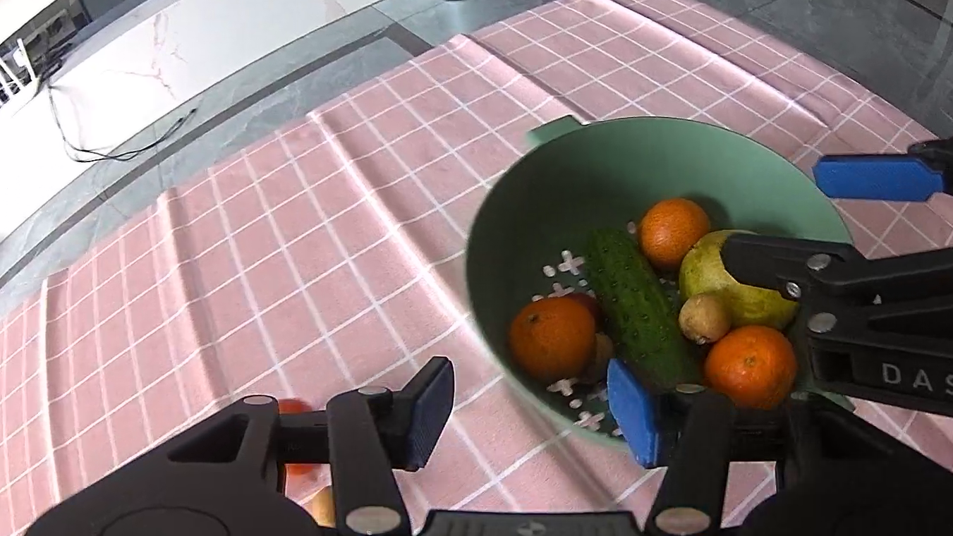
the small brown fruit_width ... 2.4 cm.
the green colander bowl-the cucumber closer to camera ... The cucumber.
range to the small brown fruit ... 23.6 cm.
